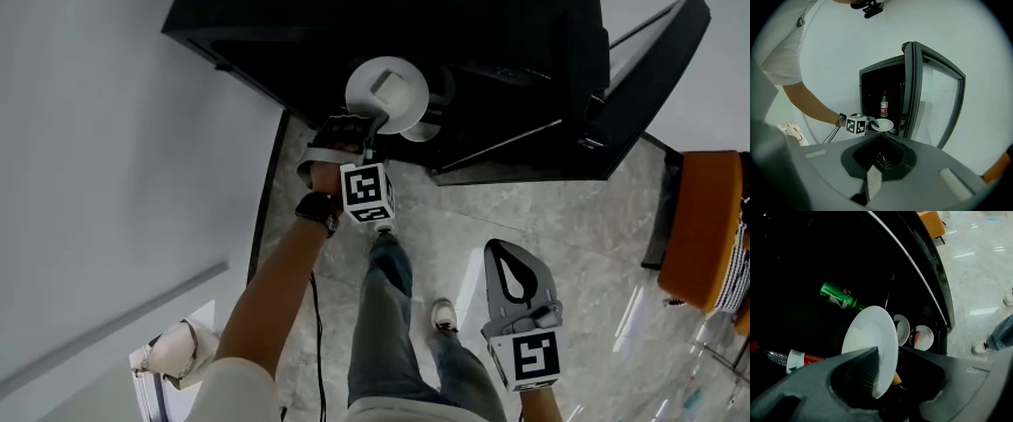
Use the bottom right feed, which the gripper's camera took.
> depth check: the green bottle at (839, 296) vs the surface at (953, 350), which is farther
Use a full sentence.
Of the green bottle at (839, 296) and the surface at (953, 350), the one with the larger depth is the surface at (953, 350).
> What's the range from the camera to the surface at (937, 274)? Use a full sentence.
The estimated depth of the surface at (937, 274) from the camera is 16.5 centimetres.
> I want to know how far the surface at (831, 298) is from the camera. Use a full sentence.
The estimated depth of the surface at (831, 298) from the camera is 21.8 centimetres.
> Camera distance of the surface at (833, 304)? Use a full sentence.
The range from the camera to the surface at (833, 304) is 23.5 centimetres.
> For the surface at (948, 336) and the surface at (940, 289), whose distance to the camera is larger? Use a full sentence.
Between the surface at (948, 336) and the surface at (940, 289), the more distant from the lens is the surface at (948, 336).
